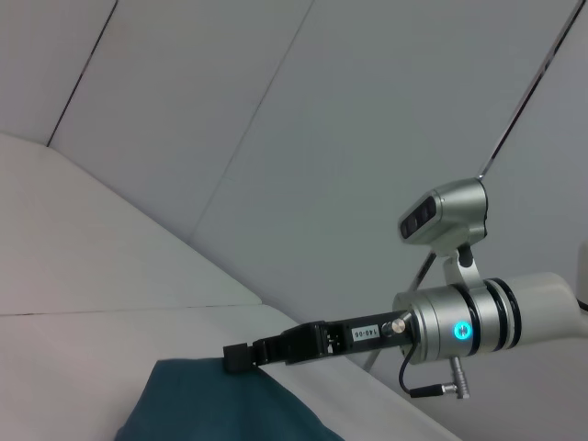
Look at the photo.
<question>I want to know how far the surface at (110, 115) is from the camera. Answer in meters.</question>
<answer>1.107</answer>
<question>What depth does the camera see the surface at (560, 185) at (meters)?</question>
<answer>0.761</answer>
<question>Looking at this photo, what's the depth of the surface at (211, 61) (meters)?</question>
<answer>1.018</answer>
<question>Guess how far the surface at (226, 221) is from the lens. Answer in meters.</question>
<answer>0.983</answer>
